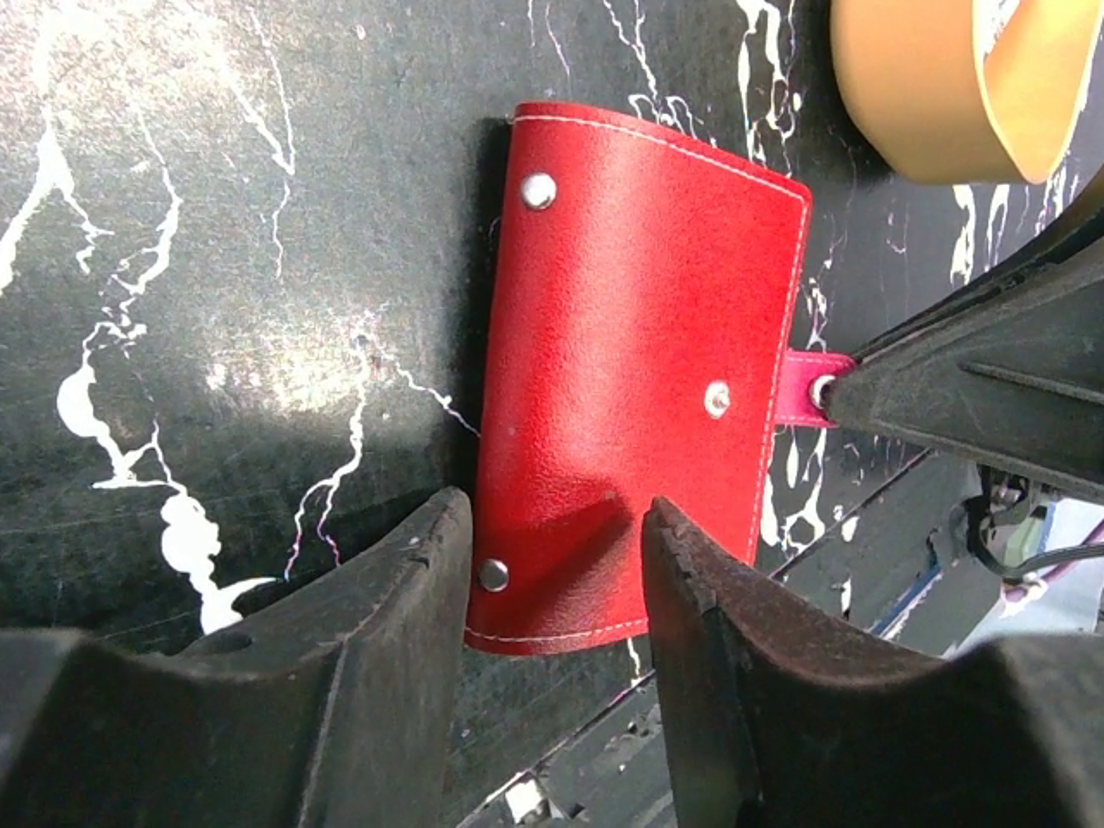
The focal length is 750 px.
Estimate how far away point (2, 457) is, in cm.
9.9
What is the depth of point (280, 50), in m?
0.115
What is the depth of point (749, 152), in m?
0.200
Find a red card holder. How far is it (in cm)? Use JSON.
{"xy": [651, 225], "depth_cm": 14.4}
